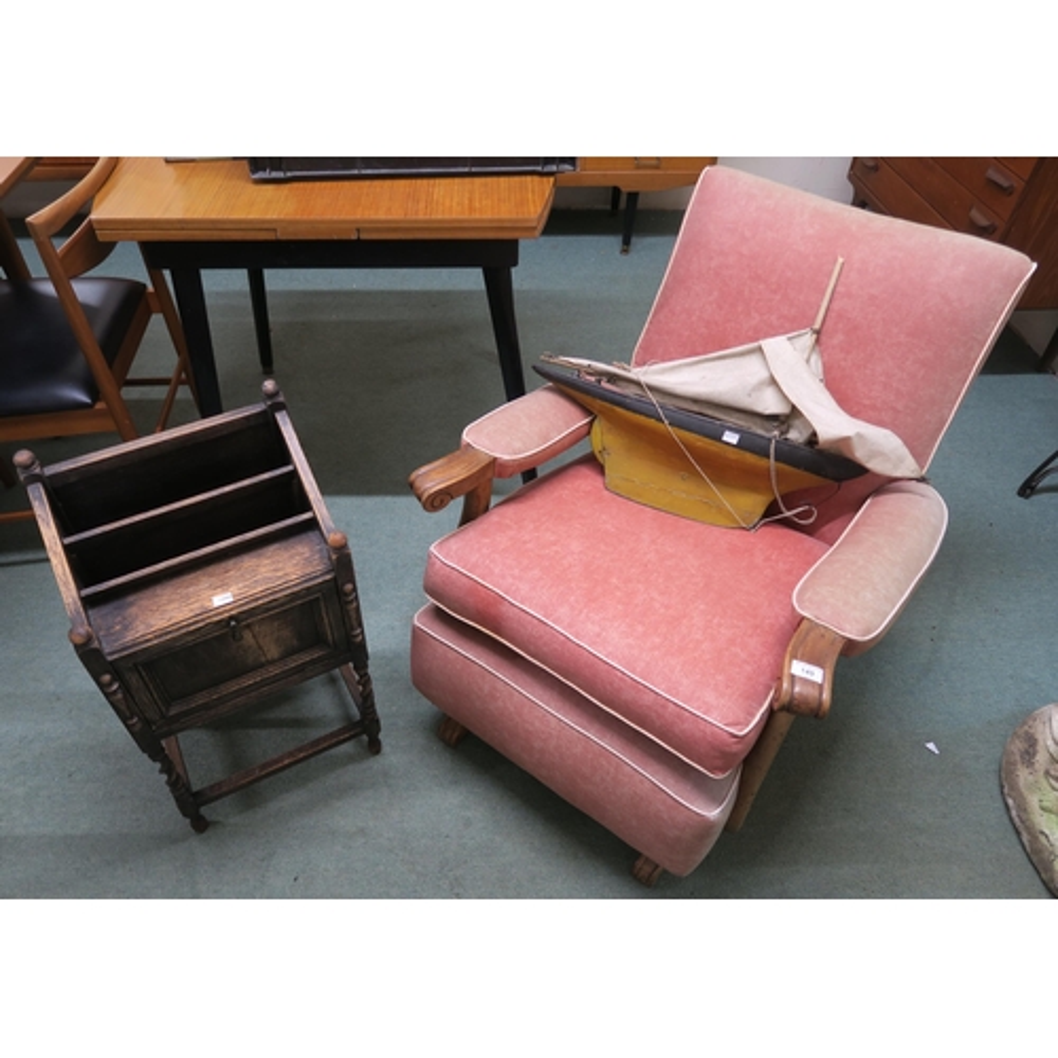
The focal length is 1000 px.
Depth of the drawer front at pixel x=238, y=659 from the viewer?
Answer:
1.56 metres.
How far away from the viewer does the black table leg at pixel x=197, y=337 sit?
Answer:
2.00 metres.
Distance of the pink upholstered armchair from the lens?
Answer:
1.55 metres.
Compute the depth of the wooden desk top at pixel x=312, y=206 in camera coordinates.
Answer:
1.82 metres.
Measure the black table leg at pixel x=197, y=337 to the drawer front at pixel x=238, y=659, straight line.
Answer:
0.77 metres.
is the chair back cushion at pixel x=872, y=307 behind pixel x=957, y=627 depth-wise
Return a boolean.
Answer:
False
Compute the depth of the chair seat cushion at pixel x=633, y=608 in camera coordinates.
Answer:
1.53 metres.
